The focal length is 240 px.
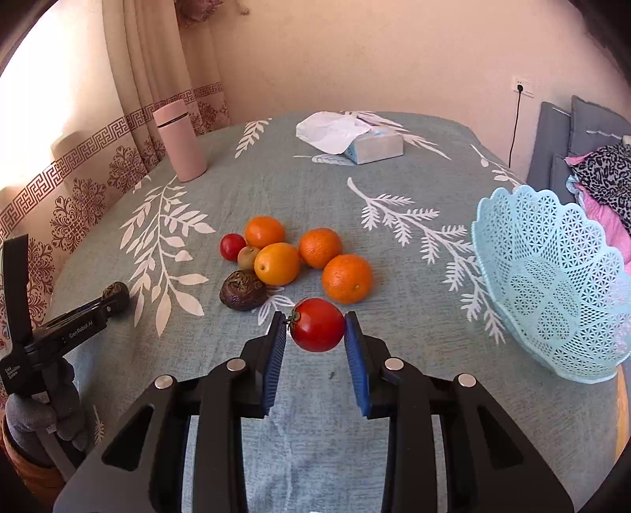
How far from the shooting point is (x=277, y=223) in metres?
0.240

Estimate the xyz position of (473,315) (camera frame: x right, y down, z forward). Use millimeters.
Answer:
(135, 47, 168)

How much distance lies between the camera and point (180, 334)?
19.0 cm

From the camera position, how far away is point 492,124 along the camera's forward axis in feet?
2.840

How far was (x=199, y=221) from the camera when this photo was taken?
1.006 ft

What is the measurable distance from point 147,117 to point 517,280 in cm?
84.4

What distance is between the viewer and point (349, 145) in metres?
0.317

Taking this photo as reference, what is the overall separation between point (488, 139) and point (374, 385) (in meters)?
1.442

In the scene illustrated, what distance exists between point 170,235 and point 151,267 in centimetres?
5.7

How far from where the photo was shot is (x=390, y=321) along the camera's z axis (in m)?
0.179

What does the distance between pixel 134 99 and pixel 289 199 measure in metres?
0.570

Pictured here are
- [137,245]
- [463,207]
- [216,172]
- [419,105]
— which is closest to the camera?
[463,207]

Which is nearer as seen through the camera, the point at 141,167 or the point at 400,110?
the point at 141,167

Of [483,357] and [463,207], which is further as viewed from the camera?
[463,207]

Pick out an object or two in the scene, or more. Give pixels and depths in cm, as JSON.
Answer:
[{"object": "tomato", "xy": [318, 324], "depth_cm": 11.1}]

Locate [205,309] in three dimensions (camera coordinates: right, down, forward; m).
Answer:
(-0.100, 0.047, 0.208)

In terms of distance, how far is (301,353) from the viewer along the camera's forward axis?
0.172 m

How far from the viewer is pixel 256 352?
8.8 centimetres
